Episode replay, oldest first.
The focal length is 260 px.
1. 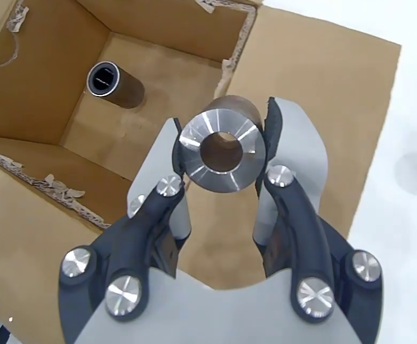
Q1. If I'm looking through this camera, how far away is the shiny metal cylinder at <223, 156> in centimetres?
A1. 10.5 cm.

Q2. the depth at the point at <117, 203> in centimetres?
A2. 29.8 cm.

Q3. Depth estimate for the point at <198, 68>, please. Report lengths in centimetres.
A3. 37.6 cm.

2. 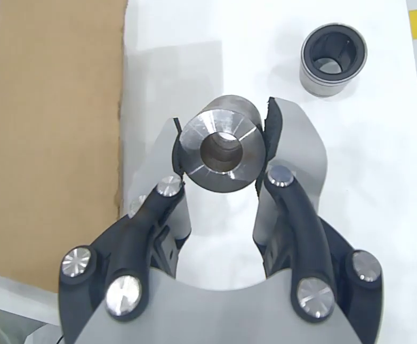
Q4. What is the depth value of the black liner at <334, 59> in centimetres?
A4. 23.1 cm.

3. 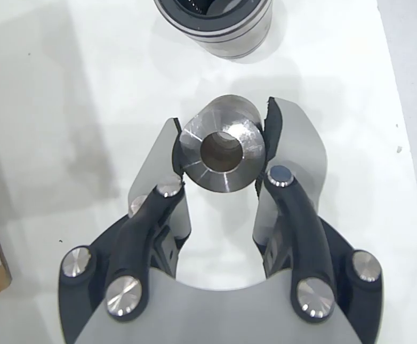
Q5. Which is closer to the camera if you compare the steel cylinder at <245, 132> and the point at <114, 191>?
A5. The steel cylinder at <245, 132>.

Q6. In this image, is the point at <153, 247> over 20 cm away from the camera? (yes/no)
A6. No.

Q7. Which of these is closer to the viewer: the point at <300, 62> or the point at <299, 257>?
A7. The point at <299, 257>.

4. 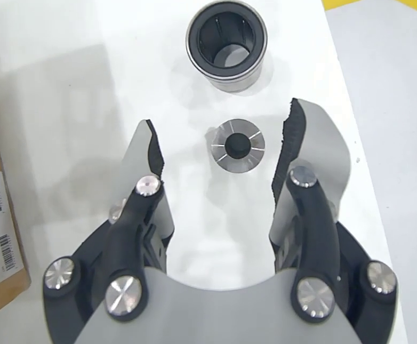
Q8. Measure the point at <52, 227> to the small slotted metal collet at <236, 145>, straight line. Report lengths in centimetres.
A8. 20.9 cm.

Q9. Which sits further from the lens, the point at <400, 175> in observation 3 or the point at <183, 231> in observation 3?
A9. The point at <400, 175> in observation 3.

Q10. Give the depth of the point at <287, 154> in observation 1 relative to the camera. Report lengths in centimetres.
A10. 8.9 cm.

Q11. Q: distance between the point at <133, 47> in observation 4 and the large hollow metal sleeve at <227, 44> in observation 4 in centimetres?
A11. 8.9 cm.

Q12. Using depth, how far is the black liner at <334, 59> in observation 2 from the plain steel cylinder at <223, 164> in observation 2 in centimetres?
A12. 20.4 cm.

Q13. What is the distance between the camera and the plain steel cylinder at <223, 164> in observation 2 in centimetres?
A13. 10.8 cm.

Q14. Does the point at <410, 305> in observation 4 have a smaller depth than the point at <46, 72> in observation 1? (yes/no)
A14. No.

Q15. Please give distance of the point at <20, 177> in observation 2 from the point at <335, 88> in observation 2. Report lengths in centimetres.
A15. 25.3 cm.

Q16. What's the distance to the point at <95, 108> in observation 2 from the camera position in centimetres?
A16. 15.3 cm.

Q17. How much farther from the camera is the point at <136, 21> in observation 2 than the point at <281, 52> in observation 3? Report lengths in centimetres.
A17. 17.3 cm.

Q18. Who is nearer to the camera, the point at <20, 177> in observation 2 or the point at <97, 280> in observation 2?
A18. The point at <97, 280> in observation 2.

